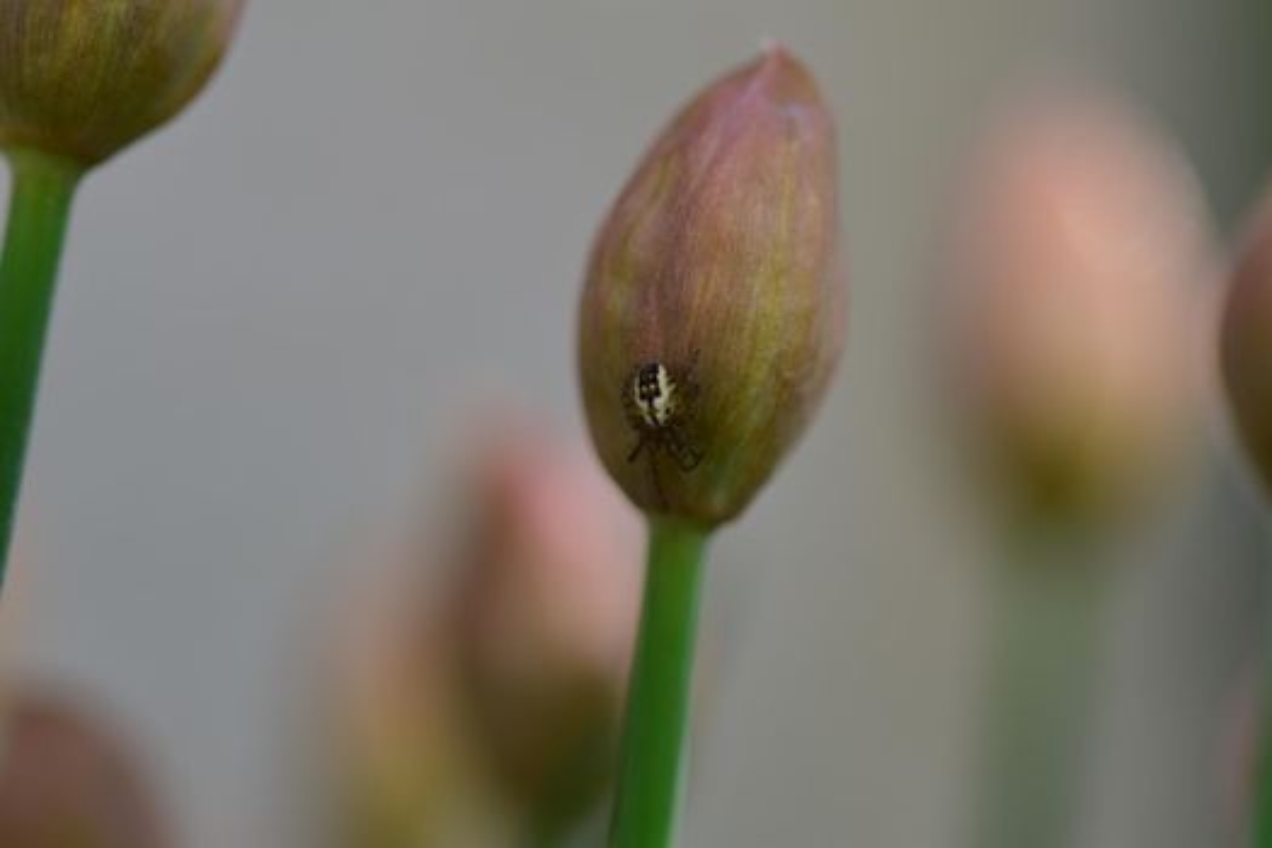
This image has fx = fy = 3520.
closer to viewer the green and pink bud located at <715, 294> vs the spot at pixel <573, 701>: The green and pink bud located at <715, 294>.
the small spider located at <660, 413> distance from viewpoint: 12.4 centimetres.
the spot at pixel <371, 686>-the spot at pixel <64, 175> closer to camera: The spot at pixel <64, 175>.
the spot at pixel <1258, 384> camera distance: 14.2 centimetres.
